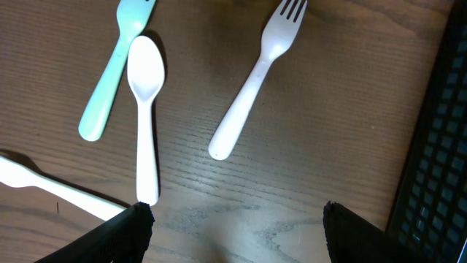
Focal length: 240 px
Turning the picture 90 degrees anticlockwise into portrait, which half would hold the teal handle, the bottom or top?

bottom

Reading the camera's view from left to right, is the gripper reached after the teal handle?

yes

